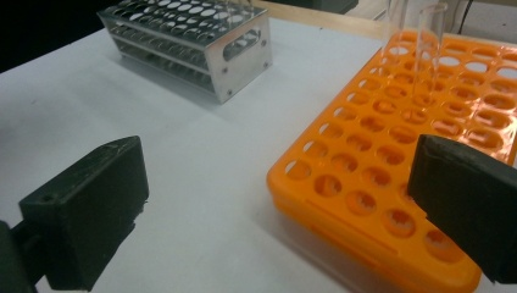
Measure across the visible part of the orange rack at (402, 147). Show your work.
Real size ≈ 15.8 cm
Edges: (363, 263), (428, 35)
Size in the image = √((428 - 363)² + (263 - 35)²) = 237 px
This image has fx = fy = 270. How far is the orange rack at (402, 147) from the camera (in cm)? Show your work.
Distance = focal length × real size / size in the image = 270 × 15.8 / 237 = 18.0 cm
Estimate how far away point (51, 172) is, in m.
0.276
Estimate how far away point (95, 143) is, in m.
0.300
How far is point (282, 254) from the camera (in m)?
0.192
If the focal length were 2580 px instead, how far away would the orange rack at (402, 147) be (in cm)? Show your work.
Distance = focal length × real size / size in the image = 2580 × 15.8 / 237 = 172.0 cm
